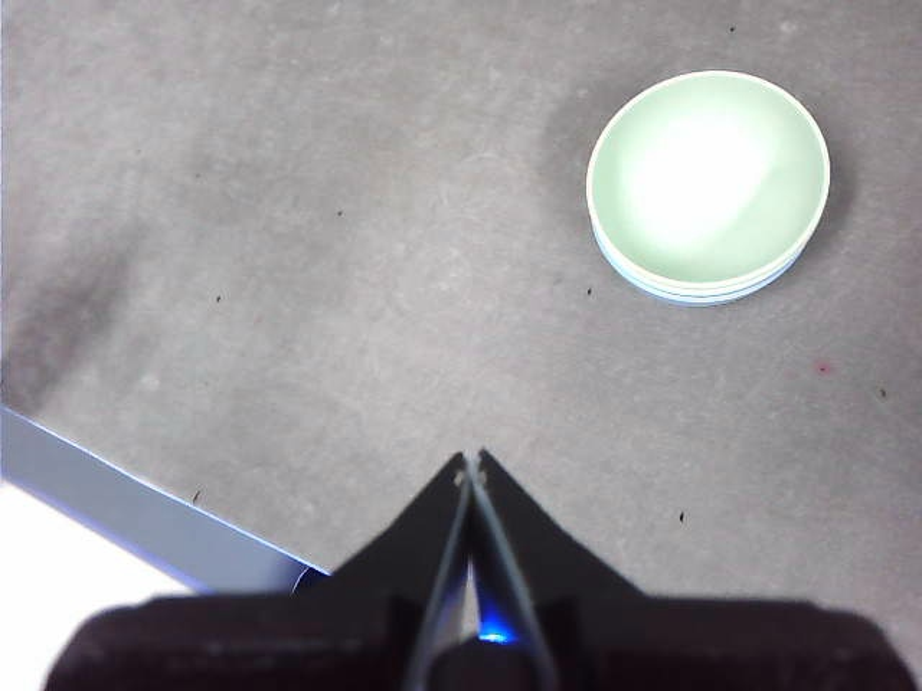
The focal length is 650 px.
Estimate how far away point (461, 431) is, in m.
0.462
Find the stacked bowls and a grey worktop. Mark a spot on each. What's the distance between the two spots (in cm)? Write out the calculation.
Stacked bowls: at (709, 189), depth ~ 44.0 cm
Grey worktop: at (288, 288), depth ~ 52.3 cm
Gap in the image plane ~ 31.4 cm
Depth gap = 52.3 - 44.0 = 8.3 cm
Straight-line distance = sqrt(gap in the image plane**2 + depth gap**2) = sqrt(31.4**2 + 8.3**2) = 32.5 cm
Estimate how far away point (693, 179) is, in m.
0.441
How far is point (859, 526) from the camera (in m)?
0.393
